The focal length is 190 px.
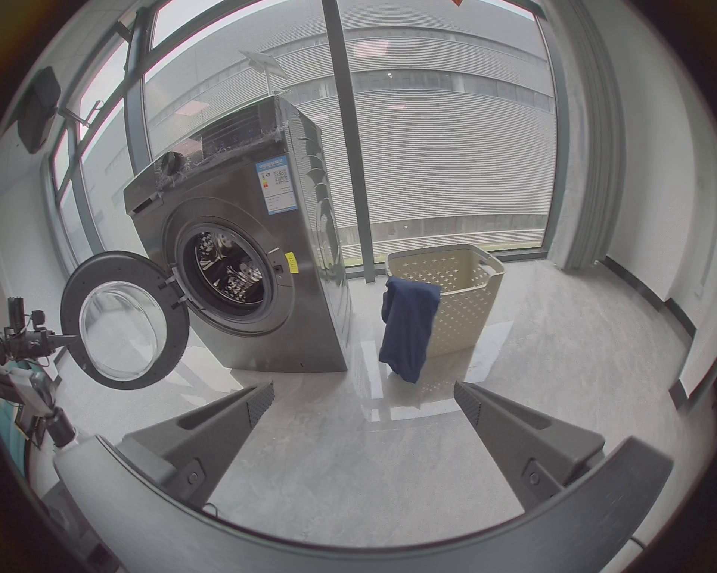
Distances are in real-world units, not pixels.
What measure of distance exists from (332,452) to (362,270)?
0.998m

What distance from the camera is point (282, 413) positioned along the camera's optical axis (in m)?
0.576

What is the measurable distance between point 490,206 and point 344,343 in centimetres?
125.9

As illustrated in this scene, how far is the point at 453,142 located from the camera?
894 millimetres

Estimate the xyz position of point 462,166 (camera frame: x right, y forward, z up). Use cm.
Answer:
(62.3, 96.8, 71.6)

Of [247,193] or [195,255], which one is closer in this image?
[247,193]

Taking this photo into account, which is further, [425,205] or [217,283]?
[425,205]

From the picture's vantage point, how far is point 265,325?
568mm

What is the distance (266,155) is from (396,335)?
53.4 cm

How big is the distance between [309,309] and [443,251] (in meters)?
0.544

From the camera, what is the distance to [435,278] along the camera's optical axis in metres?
0.774

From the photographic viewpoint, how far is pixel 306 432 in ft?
1.697

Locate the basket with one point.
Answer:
(456,299)

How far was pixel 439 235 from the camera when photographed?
1212 mm

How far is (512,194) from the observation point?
3.381 feet

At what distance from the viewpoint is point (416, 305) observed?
1.598ft

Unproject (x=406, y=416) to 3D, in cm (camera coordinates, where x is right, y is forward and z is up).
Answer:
(14.7, 52.9, -41.2)

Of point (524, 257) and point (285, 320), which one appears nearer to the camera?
point (285, 320)
